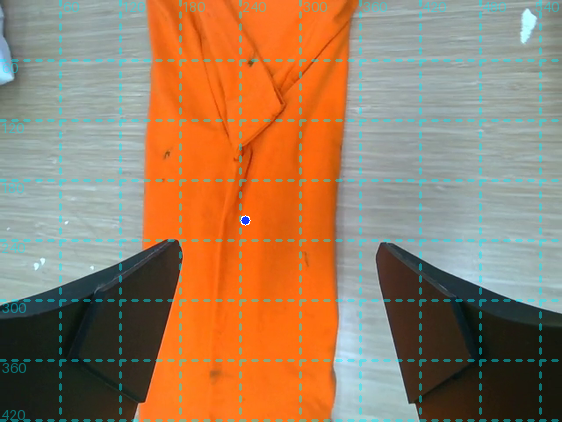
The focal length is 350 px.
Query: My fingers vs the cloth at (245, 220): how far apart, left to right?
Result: My estimate is 1.2 inches left.
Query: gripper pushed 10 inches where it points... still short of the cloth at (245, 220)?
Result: No
